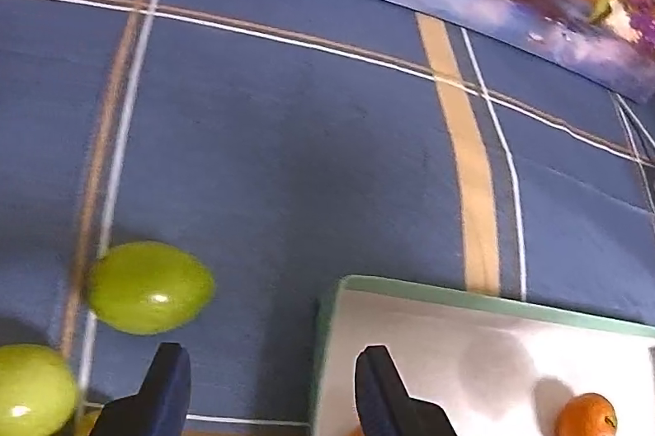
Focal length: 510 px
If the green fruit @ (146, 288) were picked up and set down at the orange @ (586, 422), it would have traveled across the image to the right.
The answer for where the green fruit @ (146, 288) is vertically in the image relative to the orange @ (586, 422) is up.
In this photo, the way the green fruit @ (146, 288) must go, left or right, to reach the white tray @ (499, 363) is right.
Looking at the image, the green fruit @ (146, 288) is positioned relative to the white tray @ (499, 363) in this vertical direction: up.
